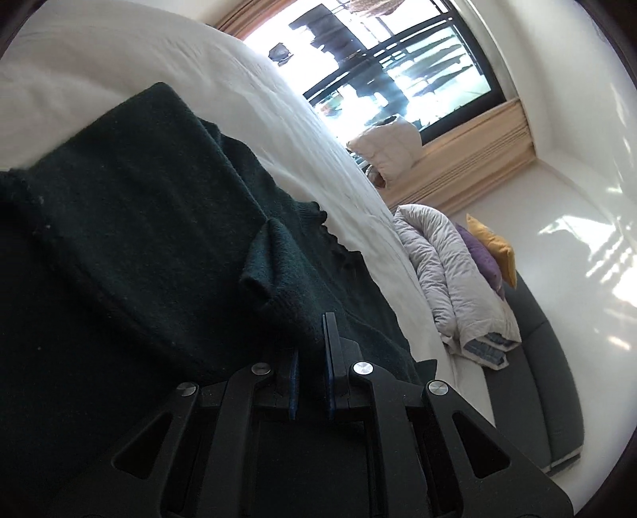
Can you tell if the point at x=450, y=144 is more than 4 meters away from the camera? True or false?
False
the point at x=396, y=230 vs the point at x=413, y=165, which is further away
The point at x=413, y=165
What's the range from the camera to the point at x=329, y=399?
~0.07 meters
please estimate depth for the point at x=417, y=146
~1.74 meters
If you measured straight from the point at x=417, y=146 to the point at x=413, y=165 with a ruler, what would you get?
~0.20 meters
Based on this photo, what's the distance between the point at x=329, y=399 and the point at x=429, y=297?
~1.00 meters
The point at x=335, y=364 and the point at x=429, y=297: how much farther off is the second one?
~0.86 meters
